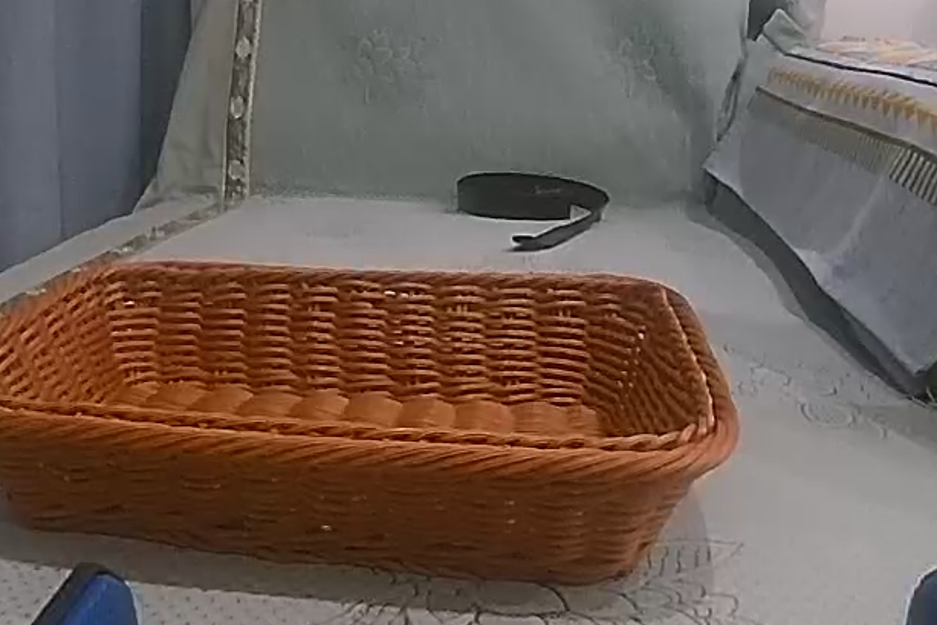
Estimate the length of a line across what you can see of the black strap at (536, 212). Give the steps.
Real size ≈ 17.2 cm
Opposite edges: (460, 212), (603, 212)
Size in pixels = 603 - 460 = 143 px
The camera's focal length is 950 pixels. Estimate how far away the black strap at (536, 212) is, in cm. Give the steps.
Depth = focal length · real size / size in pixels = 950 · 17.2 / 143 = 114.3 cm
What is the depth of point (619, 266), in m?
0.812
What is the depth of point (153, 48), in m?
1.249
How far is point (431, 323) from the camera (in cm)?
43.9
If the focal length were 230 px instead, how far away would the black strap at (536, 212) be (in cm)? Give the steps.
Depth = focal length · real size / size in pixels = 230 · 17.2 / 143 = 27.7 cm
